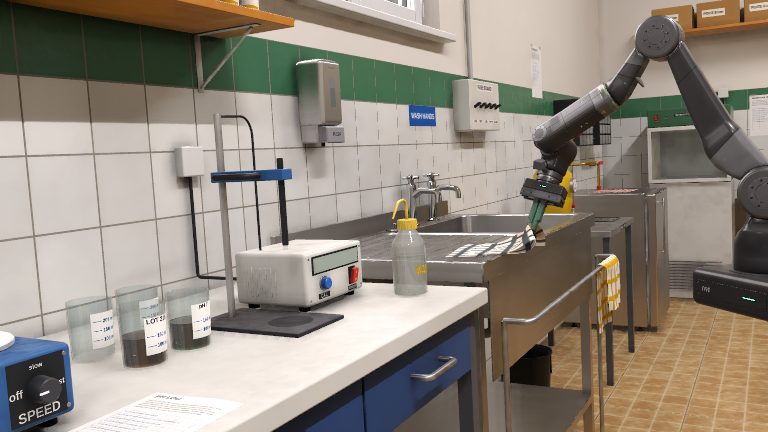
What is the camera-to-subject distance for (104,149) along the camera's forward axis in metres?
1.471

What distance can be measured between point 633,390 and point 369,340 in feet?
8.319

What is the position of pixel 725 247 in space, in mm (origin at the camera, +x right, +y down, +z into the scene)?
(2391, 221, 4961)

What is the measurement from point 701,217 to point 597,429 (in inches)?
105.05

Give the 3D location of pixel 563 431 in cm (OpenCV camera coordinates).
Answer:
(60.7, 72.9, 239.8)

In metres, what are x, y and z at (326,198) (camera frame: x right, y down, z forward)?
(-0.179, -0.054, 2.202)

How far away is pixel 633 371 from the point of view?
3.600 meters

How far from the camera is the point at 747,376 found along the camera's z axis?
3429 millimetres

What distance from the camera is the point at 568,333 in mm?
4395

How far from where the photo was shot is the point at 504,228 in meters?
2.842

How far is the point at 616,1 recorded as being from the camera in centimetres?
562.9

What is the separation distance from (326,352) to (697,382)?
2829 millimetres

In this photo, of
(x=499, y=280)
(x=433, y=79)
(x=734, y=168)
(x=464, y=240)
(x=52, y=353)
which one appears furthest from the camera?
(x=433, y=79)

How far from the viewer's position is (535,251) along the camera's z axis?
2.028m

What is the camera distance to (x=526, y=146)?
13.140ft

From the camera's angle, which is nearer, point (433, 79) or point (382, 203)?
point (382, 203)

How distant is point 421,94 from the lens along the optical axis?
2807 mm

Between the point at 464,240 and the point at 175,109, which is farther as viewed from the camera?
the point at 464,240

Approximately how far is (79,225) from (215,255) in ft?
1.317

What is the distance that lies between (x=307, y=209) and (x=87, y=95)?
0.804 metres

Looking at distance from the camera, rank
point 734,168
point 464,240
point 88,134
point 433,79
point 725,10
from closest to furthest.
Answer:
1. point 88,134
2. point 734,168
3. point 464,240
4. point 433,79
5. point 725,10

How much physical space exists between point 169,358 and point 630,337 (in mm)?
3292

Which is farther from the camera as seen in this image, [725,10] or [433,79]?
[725,10]
